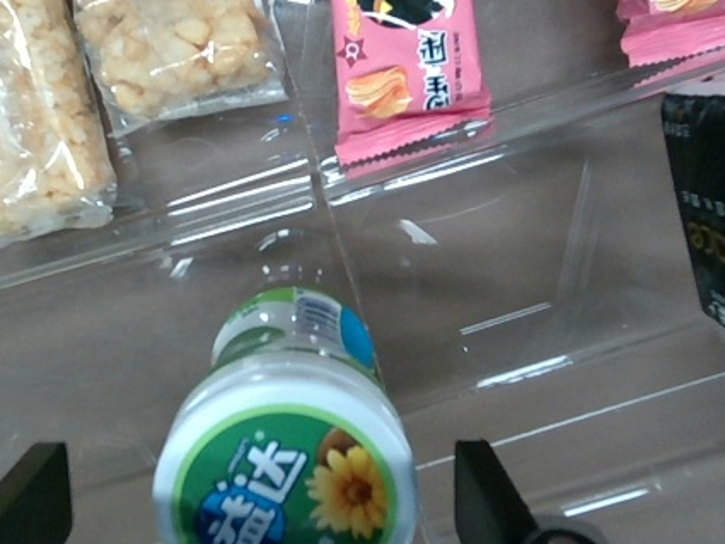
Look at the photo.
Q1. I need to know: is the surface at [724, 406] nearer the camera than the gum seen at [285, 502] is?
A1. no

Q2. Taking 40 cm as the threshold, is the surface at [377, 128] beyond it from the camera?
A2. no

